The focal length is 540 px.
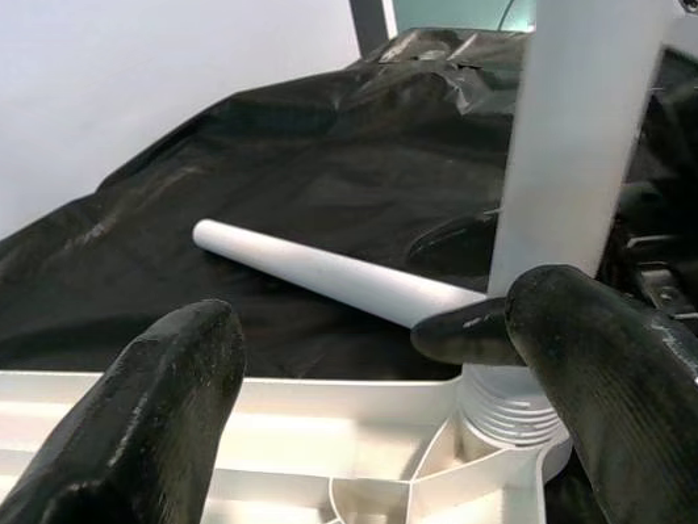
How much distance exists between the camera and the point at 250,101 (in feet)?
1.897

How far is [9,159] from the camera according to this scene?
508 millimetres

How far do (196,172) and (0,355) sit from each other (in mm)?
246

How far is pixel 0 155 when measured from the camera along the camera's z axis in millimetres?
501

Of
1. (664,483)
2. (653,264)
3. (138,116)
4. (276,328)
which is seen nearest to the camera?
(664,483)

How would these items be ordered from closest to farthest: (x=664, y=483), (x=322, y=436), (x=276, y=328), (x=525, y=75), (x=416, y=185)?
(x=664, y=483) → (x=525, y=75) → (x=322, y=436) → (x=276, y=328) → (x=416, y=185)

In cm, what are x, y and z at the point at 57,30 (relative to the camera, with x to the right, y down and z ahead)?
(-28.9, -22.9, 51.1)

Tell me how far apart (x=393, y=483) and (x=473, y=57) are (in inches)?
21.57

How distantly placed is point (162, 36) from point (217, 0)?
0.087 metres

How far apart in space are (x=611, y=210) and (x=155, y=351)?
0.142m

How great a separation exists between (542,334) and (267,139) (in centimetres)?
50.1

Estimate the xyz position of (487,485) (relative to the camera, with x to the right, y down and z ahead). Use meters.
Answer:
(0.052, 0.085, 0.205)

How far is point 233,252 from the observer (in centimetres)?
40.1

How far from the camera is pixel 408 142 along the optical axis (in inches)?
19.50

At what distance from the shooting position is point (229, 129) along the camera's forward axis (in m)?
0.576

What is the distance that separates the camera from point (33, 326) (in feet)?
1.274

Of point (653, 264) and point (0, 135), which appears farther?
point (0, 135)

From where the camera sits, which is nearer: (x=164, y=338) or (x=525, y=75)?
(x=164, y=338)

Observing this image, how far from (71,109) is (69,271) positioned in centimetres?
20.3

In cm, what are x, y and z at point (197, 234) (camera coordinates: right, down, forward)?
(-12.3, -2.2, 42.9)

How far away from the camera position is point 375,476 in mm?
239

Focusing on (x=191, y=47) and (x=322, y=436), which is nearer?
(x=322, y=436)

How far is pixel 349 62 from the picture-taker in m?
0.808
